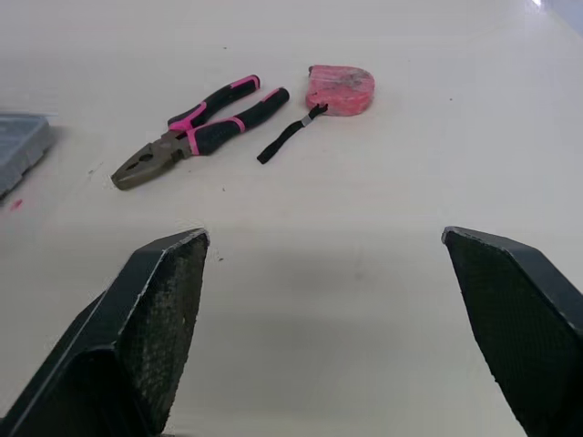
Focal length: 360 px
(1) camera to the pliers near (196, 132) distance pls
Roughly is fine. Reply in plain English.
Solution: Somewhere near 26cm.
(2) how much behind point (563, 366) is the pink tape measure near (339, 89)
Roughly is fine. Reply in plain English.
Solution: I'd say 24cm.
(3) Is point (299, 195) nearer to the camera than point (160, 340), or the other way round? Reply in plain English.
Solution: point (160, 340)
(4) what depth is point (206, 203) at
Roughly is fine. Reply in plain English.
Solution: 24cm.
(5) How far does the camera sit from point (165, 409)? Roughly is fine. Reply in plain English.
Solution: Estimated at 7cm.
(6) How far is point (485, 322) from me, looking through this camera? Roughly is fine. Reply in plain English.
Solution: About 8cm from the camera.
